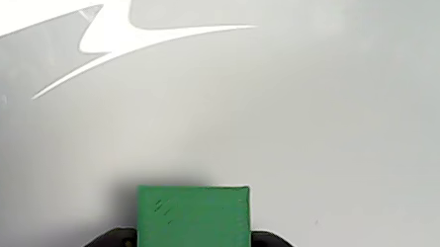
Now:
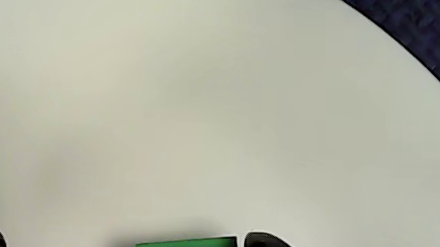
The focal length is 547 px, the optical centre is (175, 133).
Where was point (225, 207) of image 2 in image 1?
out of view
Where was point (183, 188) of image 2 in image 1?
out of view
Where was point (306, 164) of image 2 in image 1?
out of view
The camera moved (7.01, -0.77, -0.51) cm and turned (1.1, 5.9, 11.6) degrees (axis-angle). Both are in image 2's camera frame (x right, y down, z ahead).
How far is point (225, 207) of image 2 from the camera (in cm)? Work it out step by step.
Same point in image 1: out of view, so can't triangulate
Depth by eye ≈ 12.5 cm
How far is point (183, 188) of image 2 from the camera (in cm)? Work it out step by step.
Same point in image 1: out of view, so can't triangulate
Depth by eye ≈ 12.7 cm
